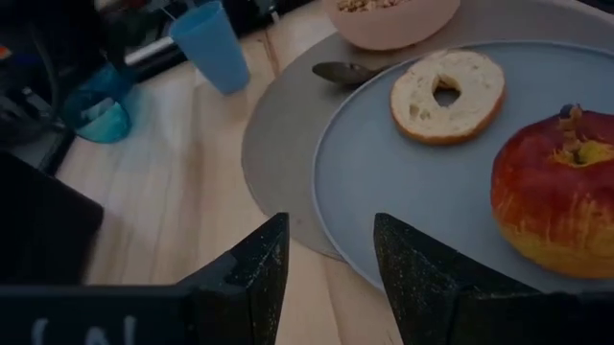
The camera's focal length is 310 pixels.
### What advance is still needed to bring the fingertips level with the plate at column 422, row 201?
12 centimeters

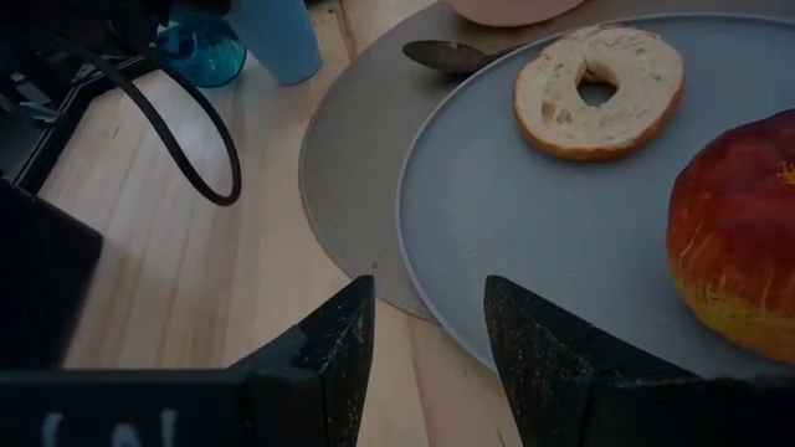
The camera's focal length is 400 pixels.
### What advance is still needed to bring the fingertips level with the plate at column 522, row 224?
11 centimeters

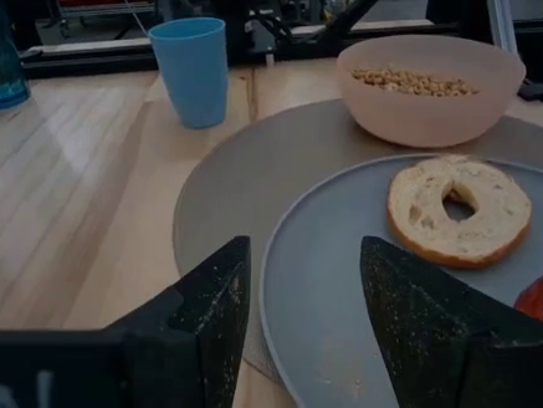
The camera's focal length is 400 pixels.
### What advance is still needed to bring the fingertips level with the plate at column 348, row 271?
13 centimeters

